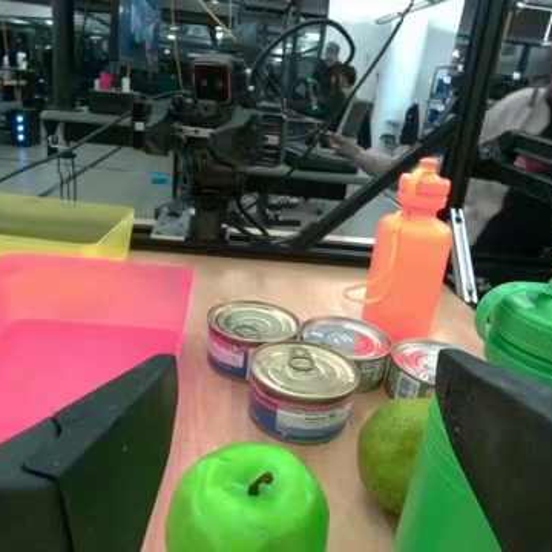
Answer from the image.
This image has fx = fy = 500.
Which way should I jog the tool to line it up with the green apple at (247, 503), left or right?
Going by the photo, left.
In its own camera frame, must the tool tip rise or drop to point straight at the green apple at (247, 503)?
Down, in its own frame.
